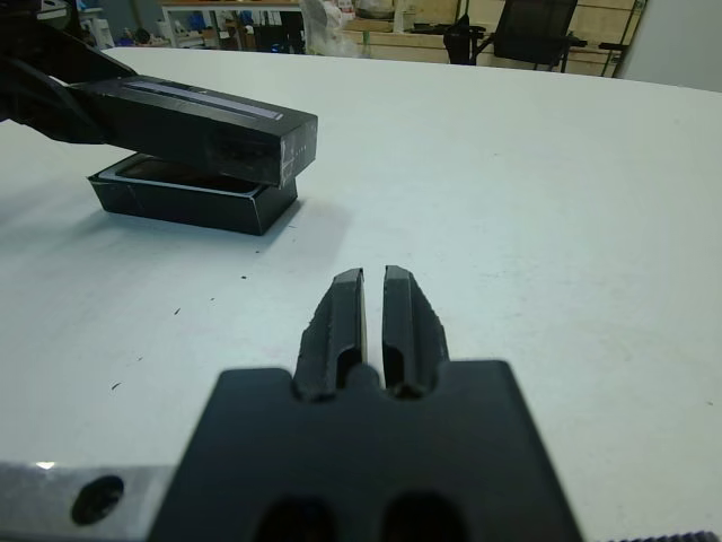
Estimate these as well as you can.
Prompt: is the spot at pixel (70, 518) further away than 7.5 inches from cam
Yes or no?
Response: No.

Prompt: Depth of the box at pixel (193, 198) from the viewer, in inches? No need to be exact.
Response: I'd estimate 7 inches.

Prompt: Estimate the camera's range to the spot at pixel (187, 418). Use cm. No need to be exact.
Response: The depth is 11 centimeters.

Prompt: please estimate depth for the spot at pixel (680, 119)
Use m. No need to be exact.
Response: 0.38 meters.

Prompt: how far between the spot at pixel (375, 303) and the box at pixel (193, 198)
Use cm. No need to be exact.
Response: ~12 centimeters

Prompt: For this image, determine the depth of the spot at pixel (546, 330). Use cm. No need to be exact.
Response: 14 centimeters.

